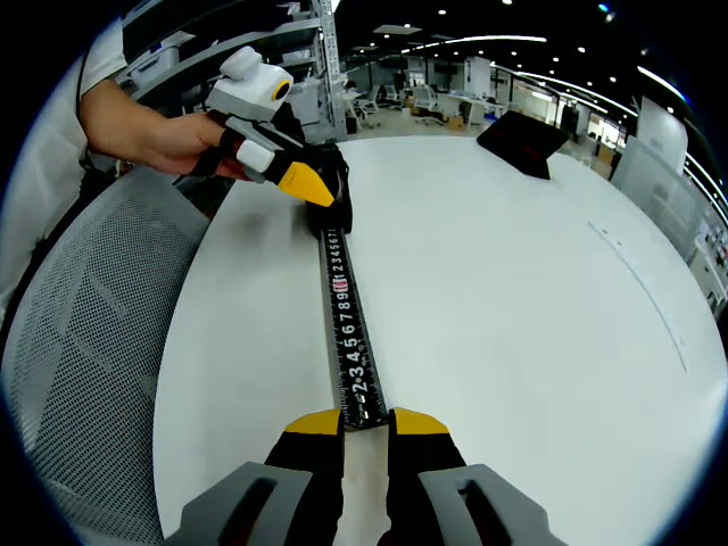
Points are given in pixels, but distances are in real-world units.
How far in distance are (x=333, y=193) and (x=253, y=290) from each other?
0.114 meters

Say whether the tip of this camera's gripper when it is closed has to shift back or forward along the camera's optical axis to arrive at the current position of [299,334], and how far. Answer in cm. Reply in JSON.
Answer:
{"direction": "forward", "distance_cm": 4.0}

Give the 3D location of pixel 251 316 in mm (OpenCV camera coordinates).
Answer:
(-92, 22, 177)

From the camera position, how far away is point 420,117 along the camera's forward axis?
10.858 ft

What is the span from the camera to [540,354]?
142 millimetres

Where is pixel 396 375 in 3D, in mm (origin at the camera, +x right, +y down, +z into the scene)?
(19, 54, 144)

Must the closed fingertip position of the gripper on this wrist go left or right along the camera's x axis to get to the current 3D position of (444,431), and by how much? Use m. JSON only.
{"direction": "right", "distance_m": 0.027}

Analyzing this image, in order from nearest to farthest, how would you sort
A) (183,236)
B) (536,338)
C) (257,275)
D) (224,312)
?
1. (536,338)
2. (224,312)
3. (257,275)
4. (183,236)

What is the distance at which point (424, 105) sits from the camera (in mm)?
3126

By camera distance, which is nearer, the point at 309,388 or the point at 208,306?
the point at 309,388

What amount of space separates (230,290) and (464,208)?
267mm

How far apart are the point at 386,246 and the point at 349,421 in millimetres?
157

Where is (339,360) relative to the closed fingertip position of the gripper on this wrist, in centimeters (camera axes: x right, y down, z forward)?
(-2.0, -2.2, 0.7)

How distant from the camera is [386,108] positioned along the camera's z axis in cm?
378.5

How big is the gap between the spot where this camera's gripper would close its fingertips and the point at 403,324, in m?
0.060

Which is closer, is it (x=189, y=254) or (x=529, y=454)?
(x=529, y=454)

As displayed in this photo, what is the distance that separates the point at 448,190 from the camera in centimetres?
28.7

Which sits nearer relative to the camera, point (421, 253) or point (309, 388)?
point (309, 388)

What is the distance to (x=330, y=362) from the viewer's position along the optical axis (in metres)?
0.152

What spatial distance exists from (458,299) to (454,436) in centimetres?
10.2

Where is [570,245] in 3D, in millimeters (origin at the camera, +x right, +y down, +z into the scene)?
(254, -56, 217)

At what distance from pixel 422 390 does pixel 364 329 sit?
53 mm

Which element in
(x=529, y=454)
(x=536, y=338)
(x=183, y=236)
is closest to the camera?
(x=529, y=454)

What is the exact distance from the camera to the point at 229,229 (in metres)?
0.264

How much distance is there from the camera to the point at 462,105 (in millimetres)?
2806

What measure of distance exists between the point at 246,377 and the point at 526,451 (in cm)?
19.4

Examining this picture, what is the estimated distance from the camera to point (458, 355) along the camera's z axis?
0.490 feet
